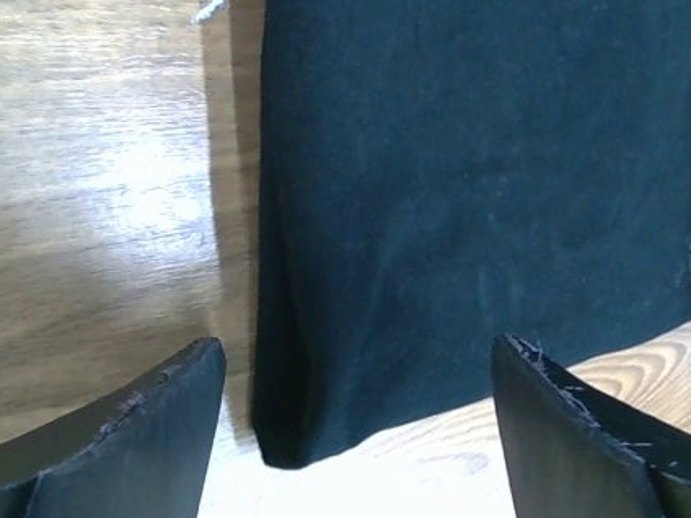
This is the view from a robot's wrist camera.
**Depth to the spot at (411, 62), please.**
approximately 16.5 centimetres

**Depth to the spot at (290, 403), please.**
approximately 16.1 centimetres

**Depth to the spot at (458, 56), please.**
approximately 17.4 centimetres

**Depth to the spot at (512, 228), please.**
approximately 19.6 centimetres

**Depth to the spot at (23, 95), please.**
approximately 12.2 centimetres

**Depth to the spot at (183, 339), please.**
approximately 14.9 centimetres

